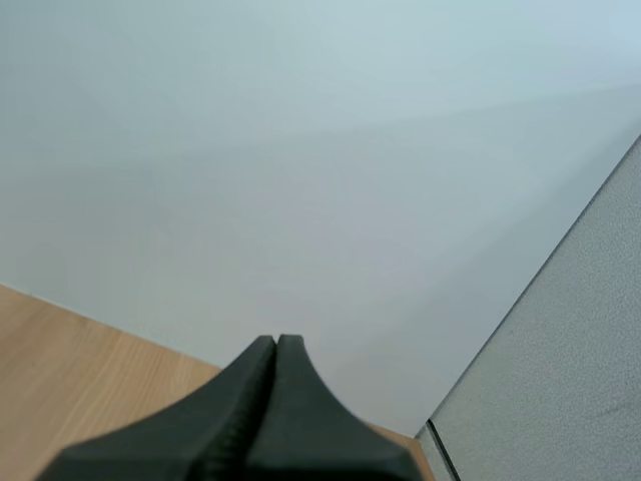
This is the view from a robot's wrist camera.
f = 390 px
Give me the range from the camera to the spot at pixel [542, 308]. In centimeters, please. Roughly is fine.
52 cm.

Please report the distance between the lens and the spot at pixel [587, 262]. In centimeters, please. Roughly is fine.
49 cm.

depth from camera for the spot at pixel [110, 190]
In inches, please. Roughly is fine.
18 in.

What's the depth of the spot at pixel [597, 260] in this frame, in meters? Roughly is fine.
0.48 m.

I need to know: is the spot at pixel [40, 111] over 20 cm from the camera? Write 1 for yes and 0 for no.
1

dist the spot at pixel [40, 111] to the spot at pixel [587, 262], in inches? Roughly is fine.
26 in.

